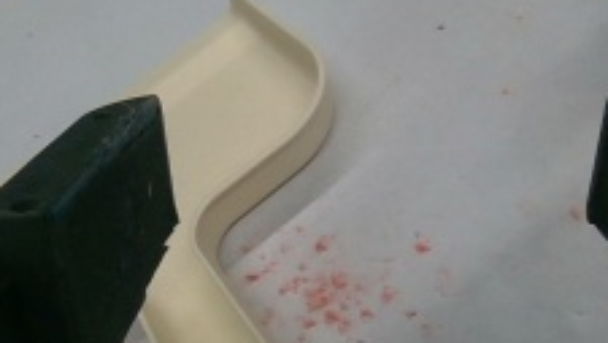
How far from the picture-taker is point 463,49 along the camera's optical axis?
21.7 centimetres

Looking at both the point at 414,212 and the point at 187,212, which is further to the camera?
the point at 187,212

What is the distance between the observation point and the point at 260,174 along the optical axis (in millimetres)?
197

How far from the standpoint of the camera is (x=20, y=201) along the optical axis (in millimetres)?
75

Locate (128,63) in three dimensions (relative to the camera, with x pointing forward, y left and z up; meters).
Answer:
(0.285, 0.082, 0.051)

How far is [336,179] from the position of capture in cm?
20.2

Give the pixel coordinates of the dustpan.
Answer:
[239, 198]

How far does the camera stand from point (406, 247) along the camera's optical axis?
0.18 m

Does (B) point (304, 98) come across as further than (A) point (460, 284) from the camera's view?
Yes

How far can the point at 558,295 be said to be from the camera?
154 millimetres

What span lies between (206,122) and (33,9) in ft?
0.57

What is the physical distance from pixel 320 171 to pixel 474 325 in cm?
7.7

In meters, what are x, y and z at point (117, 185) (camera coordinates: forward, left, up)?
(0.087, 0.027, -0.002)

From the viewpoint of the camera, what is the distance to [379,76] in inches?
8.81

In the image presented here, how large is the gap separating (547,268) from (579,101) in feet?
0.20

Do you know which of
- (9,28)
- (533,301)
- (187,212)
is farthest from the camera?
(9,28)

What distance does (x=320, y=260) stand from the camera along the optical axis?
18.6 centimetres

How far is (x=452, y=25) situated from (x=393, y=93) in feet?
0.13
